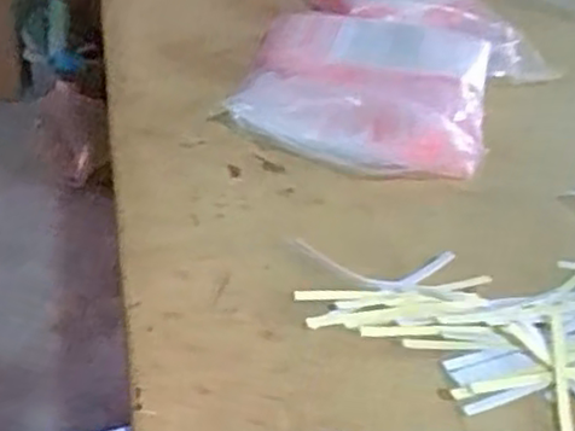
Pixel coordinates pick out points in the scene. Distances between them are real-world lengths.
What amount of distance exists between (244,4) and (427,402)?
0.474 m

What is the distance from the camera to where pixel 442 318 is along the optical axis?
0.424 meters

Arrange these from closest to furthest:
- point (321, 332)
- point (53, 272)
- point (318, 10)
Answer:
1. point (321, 332)
2. point (318, 10)
3. point (53, 272)

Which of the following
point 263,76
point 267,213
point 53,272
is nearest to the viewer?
point 267,213

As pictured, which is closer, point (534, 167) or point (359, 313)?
point (359, 313)

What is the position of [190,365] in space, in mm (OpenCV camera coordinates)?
(-45, 69, 377)

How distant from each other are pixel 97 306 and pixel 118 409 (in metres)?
0.298

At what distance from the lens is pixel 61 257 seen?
63.26 inches

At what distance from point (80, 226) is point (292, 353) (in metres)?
1.302

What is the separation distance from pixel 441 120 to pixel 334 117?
0.067 metres

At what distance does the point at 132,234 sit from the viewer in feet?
1.478

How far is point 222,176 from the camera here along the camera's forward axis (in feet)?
1.673

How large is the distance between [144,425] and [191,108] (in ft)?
0.905

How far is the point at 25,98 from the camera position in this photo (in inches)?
72.41

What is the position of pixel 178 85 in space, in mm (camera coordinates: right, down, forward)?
(-79, -93, 599)

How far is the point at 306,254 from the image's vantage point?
461 millimetres

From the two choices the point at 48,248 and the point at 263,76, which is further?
the point at 48,248

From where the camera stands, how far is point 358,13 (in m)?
0.668

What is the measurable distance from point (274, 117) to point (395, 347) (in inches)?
7.91

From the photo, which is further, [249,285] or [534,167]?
[534,167]

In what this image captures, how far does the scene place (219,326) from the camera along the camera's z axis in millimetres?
402

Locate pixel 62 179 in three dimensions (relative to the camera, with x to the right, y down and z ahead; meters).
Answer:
(-0.466, -0.075, 1.696)

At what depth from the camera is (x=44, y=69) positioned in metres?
1.822
